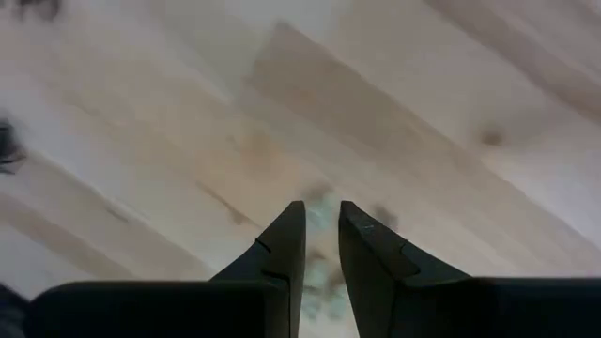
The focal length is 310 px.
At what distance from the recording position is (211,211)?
0.158 metres

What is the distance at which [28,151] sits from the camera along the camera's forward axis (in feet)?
0.557

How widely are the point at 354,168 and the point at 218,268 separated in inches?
3.94

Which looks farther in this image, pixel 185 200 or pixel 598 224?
pixel 185 200

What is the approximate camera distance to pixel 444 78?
10.9cm

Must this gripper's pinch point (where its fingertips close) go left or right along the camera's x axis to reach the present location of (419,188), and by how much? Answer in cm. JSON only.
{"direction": "right", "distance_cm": 4.0}

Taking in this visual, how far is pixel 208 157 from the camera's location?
0.145 m

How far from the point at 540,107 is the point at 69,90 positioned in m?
0.201

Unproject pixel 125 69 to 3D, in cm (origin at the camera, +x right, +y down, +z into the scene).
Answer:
(-7.8, -4.3, 13.6)

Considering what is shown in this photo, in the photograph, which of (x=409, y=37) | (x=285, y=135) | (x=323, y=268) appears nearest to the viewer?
(x=409, y=37)

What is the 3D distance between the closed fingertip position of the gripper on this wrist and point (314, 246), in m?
0.048

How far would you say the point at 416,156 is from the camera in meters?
0.123

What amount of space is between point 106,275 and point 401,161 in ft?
0.653

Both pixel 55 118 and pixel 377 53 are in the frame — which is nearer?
pixel 377 53

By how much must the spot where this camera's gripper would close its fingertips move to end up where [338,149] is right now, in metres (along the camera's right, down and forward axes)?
(0.006, -0.025, 0.020)

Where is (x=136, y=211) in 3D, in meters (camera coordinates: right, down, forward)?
(-0.091, 0.025, 0.170)

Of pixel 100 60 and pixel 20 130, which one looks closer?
pixel 100 60

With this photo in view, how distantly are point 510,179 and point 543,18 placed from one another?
0.057 metres

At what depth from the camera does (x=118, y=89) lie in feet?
0.463

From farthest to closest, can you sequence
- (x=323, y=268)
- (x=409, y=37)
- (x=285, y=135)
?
(x=323, y=268)
(x=285, y=135)
(x=409, y=37)

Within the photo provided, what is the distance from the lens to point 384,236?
3.09 inches

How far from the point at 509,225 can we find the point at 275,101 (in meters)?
0.110

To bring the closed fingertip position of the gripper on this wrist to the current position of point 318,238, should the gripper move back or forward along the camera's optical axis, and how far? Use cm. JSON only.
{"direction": "forward", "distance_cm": 4.0}

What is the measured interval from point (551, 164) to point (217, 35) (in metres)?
0.137

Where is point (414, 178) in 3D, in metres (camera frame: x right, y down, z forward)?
(0.048, 0.005, 0.127)

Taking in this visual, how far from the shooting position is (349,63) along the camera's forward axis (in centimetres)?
11.5

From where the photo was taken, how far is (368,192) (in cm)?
13.4
